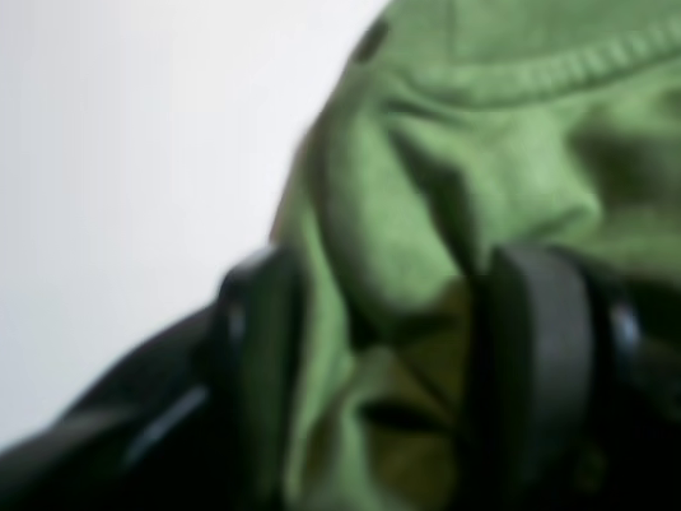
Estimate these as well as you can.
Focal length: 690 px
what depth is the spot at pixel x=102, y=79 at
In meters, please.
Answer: 0.140
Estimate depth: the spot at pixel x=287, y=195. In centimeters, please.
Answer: 13.9
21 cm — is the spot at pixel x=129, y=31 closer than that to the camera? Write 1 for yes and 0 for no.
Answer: 1
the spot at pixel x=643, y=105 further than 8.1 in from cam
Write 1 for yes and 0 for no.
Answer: 0
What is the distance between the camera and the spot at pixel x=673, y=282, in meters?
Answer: 0.121
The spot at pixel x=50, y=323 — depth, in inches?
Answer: 5.0
